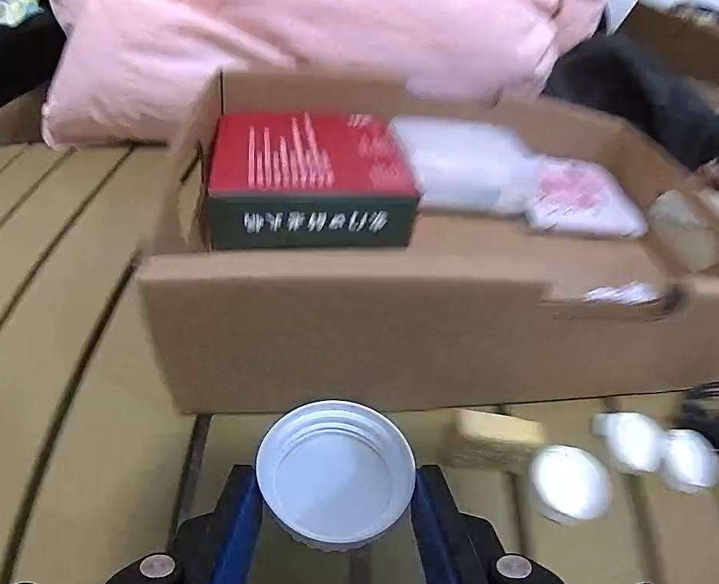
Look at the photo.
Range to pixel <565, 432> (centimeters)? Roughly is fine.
around 18 cm
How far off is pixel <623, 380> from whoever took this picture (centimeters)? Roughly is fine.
around 18 cm
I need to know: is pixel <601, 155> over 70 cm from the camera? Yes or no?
no
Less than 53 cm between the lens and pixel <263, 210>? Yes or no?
yes
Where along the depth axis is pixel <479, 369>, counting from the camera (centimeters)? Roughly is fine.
around 16 cm
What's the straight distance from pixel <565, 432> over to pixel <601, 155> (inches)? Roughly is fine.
around 10 in
